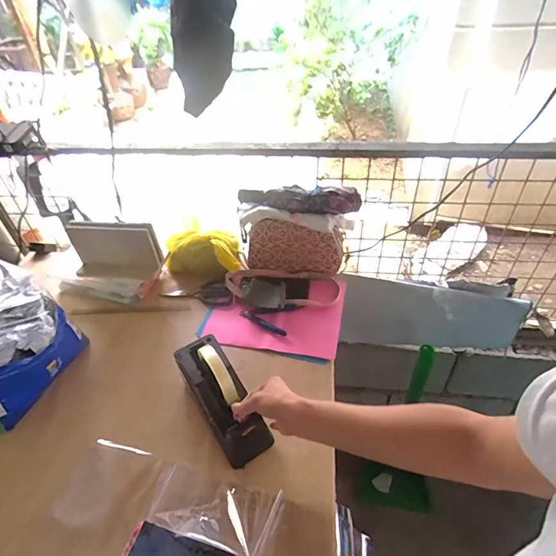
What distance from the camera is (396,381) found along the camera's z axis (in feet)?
4.17

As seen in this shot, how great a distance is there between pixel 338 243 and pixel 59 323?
59.6cm

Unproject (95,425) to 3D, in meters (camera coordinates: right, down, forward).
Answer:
(-0.326, 0.264, 0.683)

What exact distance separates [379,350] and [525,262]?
0.48m

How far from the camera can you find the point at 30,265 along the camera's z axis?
107.5cm

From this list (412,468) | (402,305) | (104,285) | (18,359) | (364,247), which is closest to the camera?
(412,468)

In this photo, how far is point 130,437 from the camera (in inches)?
26.11

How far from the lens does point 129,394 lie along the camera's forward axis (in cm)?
70.8

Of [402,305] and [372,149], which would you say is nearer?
[372,149]

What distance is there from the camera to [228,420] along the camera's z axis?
0.60 meters

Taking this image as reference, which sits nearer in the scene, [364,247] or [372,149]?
[372,149]

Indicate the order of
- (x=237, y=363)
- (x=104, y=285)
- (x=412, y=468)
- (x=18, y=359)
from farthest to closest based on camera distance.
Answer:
1. (x=104, y=285)
2. (x=237, y=363)
3. (x=18, y=359)
4. (x=412, y=468)

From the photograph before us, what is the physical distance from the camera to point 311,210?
0.85m

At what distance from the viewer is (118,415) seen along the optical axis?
68.7cm

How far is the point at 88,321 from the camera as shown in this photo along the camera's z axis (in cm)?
89.4

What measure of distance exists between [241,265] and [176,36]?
0.90m

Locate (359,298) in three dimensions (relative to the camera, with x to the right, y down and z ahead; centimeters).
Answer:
(24.2, 6.0, 113.1)

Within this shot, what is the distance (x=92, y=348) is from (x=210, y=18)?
3.669 ft

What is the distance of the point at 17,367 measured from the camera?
62.3 cm

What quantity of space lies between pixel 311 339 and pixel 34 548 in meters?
0.56

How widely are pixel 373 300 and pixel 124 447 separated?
75.1cm

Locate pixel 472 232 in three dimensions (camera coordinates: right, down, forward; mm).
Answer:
(493, -115, 968)

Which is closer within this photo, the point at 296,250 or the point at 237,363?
the point at 237,363
